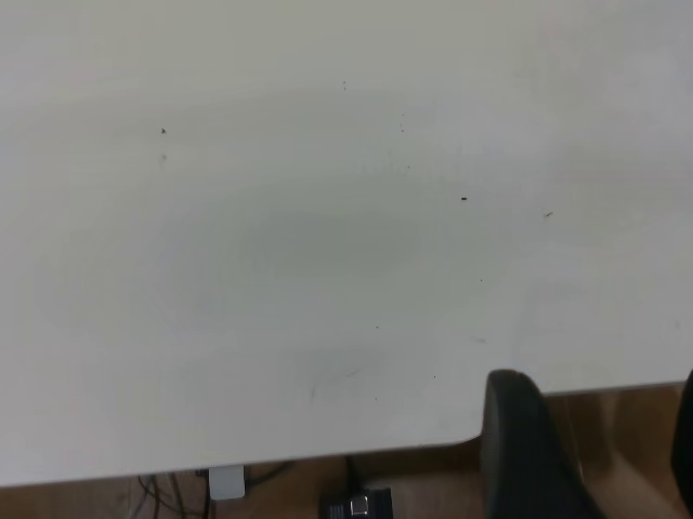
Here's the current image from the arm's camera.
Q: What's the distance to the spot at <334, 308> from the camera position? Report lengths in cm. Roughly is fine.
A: 43
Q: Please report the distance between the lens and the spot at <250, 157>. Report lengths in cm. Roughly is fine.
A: 46
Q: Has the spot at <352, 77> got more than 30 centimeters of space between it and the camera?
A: Yes.
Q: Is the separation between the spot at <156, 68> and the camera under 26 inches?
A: Yes.
